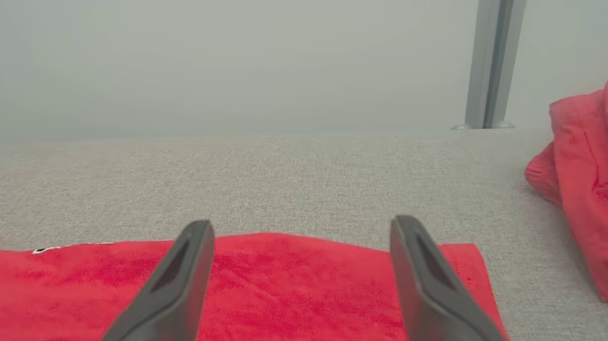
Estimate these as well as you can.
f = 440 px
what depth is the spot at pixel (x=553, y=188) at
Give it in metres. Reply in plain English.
The spot at pixel (x=553, y=188) appears at a camera distance of 0.306 metres.
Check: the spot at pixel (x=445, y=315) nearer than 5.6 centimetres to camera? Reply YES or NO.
NO.
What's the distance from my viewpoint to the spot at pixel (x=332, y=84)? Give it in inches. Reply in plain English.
The spot at pixel (x=332, y=84) appears at a camera distance of 28.7 inches.
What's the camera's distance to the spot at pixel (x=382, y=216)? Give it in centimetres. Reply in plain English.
In camera coordinates, the spot at pixel (x=382, y=216) has a depth of 30.8 centimetres.
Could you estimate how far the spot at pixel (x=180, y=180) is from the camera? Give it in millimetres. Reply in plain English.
From where the picture was taken, the spot at pixel (x=180, y=180) is about 378 millimetres away.
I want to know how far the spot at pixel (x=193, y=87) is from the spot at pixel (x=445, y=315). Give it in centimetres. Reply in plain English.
The distance from the spot at pixel (x=193, y=87) to the spot at pixel (x=445, y=315) is 73.2 centimetres.
